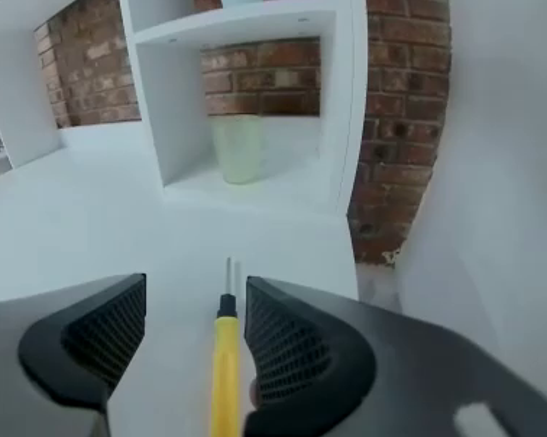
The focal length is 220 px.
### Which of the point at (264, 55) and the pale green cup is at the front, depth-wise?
The pale green cup

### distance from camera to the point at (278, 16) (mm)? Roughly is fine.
194 millimetres

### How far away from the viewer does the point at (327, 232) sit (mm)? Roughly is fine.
290 millimetres

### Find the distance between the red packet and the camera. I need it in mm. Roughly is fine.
No red packet in this image

